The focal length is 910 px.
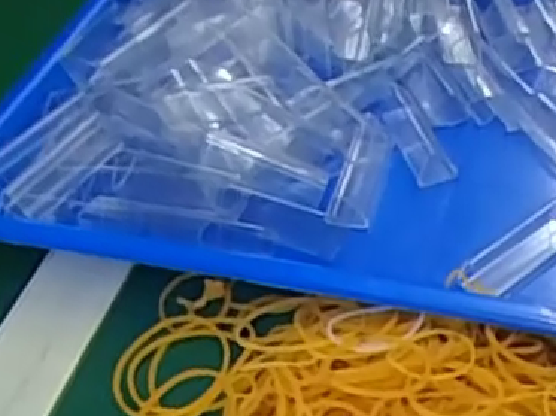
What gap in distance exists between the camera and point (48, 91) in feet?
1.463

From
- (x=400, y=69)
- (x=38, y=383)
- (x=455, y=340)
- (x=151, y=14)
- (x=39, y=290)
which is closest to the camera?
(x=455, y=340)

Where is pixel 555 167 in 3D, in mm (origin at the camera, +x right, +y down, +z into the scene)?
(125, -19, 402)

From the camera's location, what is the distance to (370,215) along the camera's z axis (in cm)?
38.6

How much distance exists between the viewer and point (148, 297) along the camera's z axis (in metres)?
0.379

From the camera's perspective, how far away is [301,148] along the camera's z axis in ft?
1.309

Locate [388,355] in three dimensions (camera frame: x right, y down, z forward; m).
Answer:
(0.037, 0.050, 0.305)

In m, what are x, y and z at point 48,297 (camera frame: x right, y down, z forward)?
(-0.095, 0.038, 0.391)

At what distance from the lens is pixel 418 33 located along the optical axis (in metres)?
0.440

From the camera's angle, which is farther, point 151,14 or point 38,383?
point 151,14

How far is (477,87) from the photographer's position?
0.419 m

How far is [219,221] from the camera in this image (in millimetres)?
375

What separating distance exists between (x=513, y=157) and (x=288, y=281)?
136 millimetres

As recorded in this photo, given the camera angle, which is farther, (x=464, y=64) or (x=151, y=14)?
(x=151, y=14)

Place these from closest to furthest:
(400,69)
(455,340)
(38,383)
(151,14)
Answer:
1. (455,340)
2. (38,383)
3. (400,69)
4. (151,14)

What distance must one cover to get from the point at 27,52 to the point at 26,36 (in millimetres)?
36

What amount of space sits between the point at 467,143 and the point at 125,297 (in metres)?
0.167

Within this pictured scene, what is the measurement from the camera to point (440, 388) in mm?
297

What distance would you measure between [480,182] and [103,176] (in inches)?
6.41

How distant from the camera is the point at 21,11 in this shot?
1.689 meters

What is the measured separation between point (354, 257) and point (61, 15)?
1385 millimetres

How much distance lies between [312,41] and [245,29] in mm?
35

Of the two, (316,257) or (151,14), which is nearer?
(316,257)
